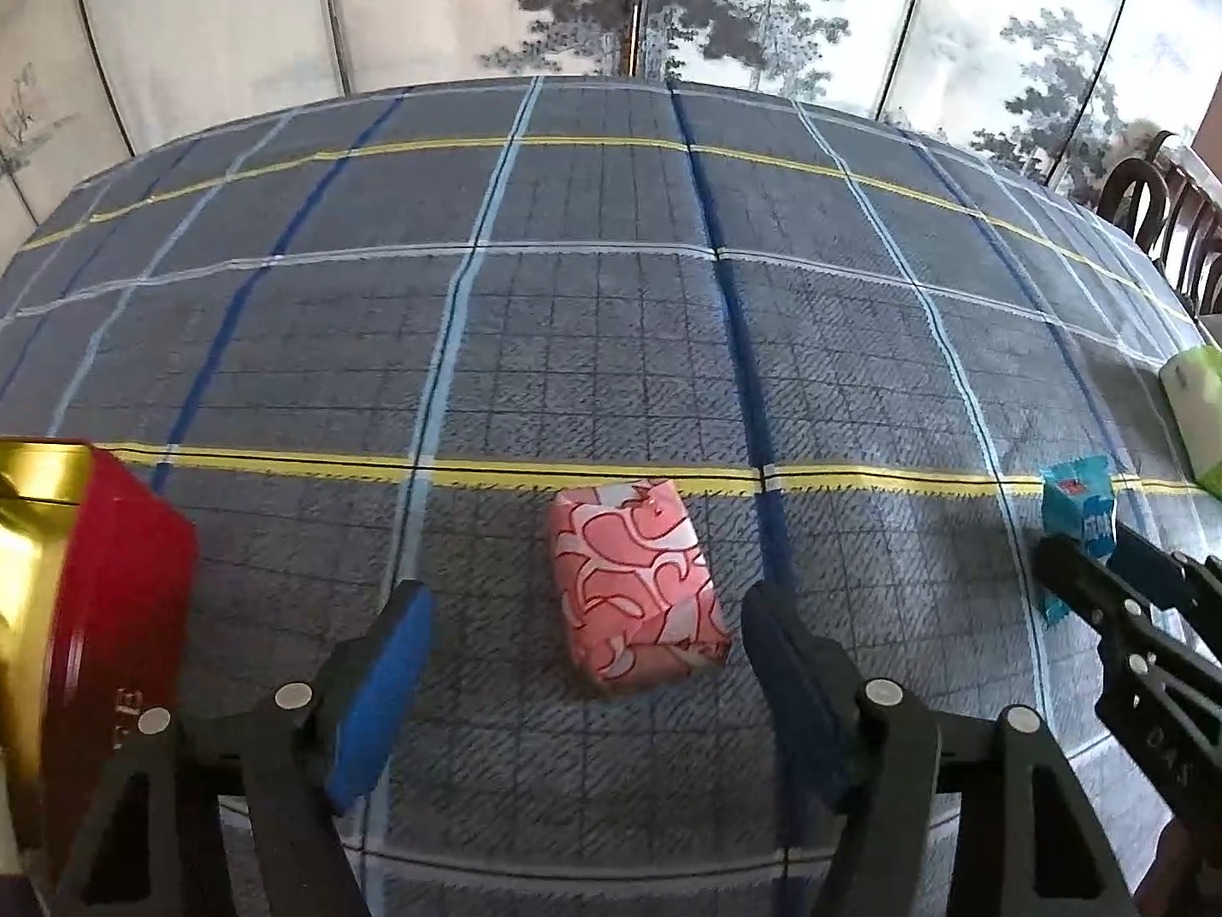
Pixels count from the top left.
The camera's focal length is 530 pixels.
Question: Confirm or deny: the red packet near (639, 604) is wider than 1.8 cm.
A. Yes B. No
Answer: A.

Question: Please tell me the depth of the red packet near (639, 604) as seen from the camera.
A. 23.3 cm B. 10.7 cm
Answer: B.

